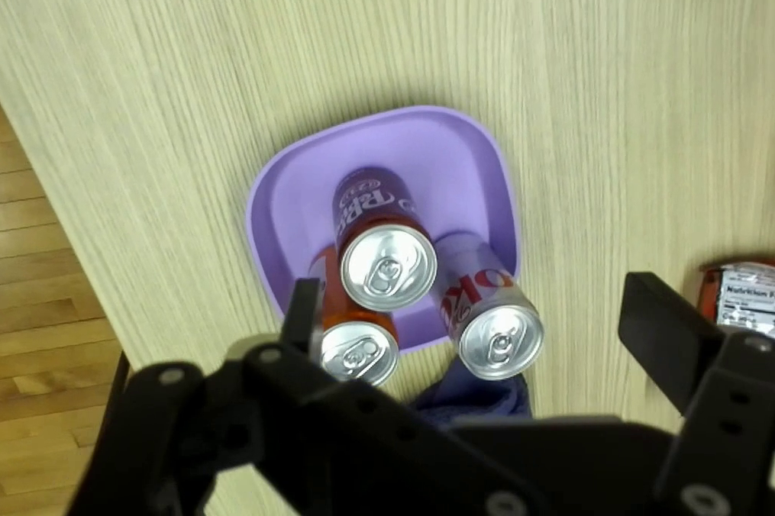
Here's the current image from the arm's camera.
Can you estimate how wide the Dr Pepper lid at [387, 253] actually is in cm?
roughly 4.8 cm

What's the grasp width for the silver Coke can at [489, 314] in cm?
roughly 5.0 cm

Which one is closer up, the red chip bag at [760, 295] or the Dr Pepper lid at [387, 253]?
the Dr Pepper lid

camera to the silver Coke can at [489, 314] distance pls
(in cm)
roughly 33.5 cm

